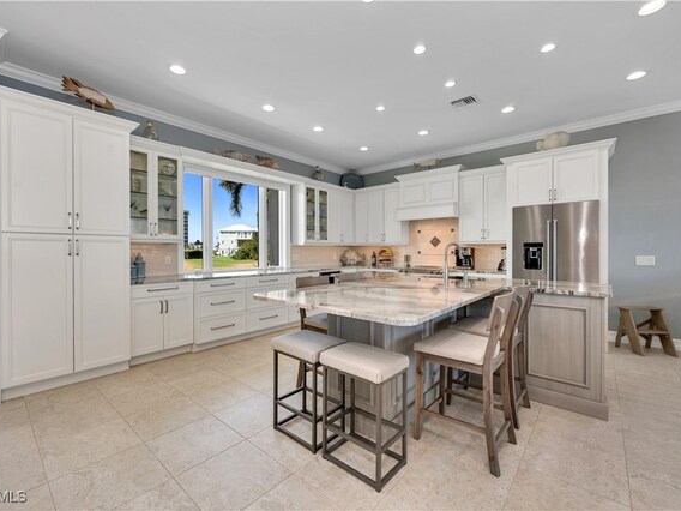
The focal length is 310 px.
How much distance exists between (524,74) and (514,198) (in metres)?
1.62

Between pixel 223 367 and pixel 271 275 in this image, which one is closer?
pixel 223 367

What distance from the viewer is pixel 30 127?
2459mm

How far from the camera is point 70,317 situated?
2671mm

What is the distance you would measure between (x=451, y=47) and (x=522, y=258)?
9.03 feet

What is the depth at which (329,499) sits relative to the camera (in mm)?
1523

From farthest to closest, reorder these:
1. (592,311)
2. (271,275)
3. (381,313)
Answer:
(271,275), (592,311), (381,313)

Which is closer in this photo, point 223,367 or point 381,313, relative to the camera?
point 381,313

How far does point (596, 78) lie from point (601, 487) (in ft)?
11.6

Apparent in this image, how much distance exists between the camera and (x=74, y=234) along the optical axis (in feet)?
8.85

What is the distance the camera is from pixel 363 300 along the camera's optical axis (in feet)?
6.11

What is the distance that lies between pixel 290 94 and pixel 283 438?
3.26m

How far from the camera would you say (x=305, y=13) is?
7.34 ft

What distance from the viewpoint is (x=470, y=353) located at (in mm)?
1818

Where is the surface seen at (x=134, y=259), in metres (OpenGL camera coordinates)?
(-2.40, -0.05, -3.55)

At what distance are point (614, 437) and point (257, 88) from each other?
13.5ft

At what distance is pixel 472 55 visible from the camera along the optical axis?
2796mm

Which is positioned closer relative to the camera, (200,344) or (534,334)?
(534,334)

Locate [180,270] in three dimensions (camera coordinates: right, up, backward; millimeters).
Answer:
(-2097, -194, -4004)

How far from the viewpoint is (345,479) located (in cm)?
166

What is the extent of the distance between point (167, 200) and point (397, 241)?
3.92 m

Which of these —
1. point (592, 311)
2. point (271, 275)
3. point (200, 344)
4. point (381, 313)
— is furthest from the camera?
point (271, 275)

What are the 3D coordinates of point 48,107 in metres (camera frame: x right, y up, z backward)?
(-2.47, 1.25, -2.54)
